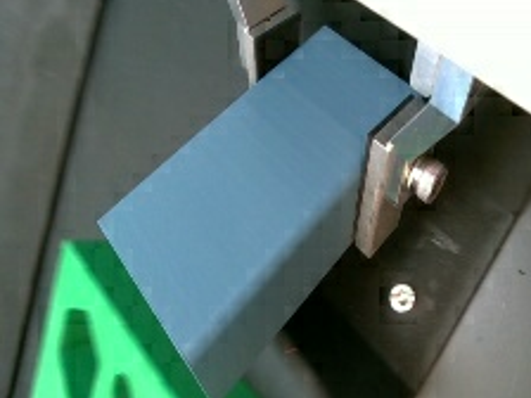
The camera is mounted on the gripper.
**Question:** From where this photo was taken, how far away is the block @ (x=238, y=228), in centimeters?
**Answer:** About 11.6 cm.

**Question:** How big is the block @ (x=238, y=228) along its longest side, in centimeters?
**Answer:** 10.8 cm or so.

